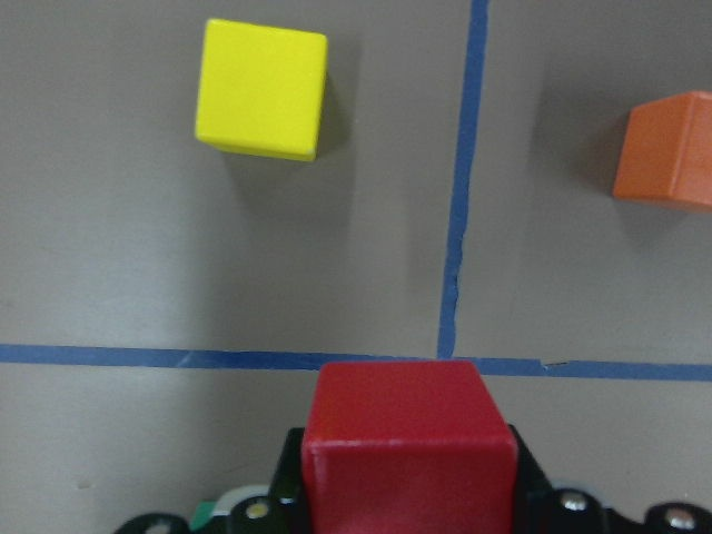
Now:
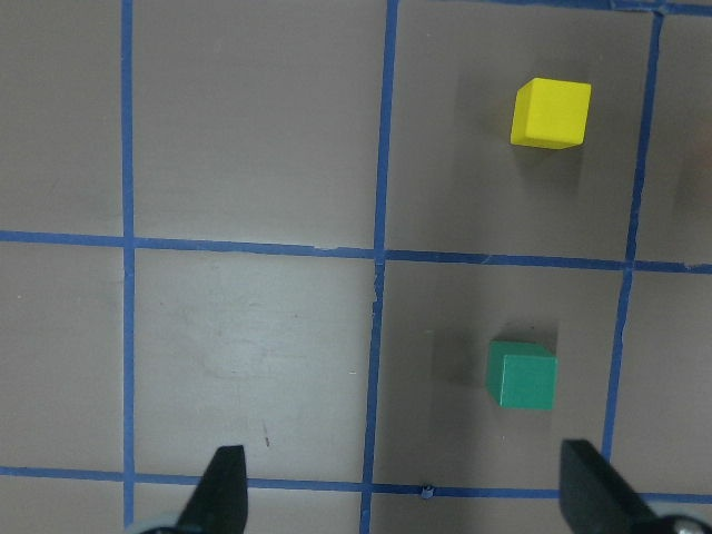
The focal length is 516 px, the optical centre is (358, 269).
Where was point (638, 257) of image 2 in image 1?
[459, 352]
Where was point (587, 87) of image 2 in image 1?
[318, 40]
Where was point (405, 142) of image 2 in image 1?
[15, 143]
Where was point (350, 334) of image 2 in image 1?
out of view
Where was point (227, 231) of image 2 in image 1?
out of view
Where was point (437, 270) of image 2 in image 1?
[97, 379]
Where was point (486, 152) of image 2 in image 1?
[175, 165]
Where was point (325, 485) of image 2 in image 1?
out of view
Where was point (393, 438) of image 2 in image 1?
out of view
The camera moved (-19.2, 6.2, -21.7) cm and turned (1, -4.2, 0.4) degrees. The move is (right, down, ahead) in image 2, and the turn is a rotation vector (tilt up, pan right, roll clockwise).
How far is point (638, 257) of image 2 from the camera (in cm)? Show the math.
In image 1: (459, 352)
Lens distortion: small
Corrected for the turn = (459, 352) rotated by (-1, 4.2, -0.4) degrees = (500, 362)
Disparity in x = 500 − 638 = -138 px
Pixels from centre = 500 − 358 = 142 px
Depth = (focal length × move right − pixels from centre × move ahead) / disparity = (516 × (-19.2) − 142 × (-21.7)) / (-138) = (-9907.2 − (-3081.4)) / (-138) = -6825.8 / (-138) = 49.5 cm
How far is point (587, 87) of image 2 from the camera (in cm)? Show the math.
In image 1: (318, 40)
Lens distortion: small
Corrected for the turn = (318, 40) rotated by (-1, 4.2, -0.4) degrees = (355, 52)
Disparity in x = 355 − 587 = -232 px
Pixels from centre = 355 − 358 = -3 px
Depth = (focal length × move right − pixels from centre × move ahead) / disparity = (516 × (-19.2) − (-3) × (-21.7)) / (-232) = (-9907.2 − 65.1) / (-232) = -9972.3 / (-232) = 43.0 cm
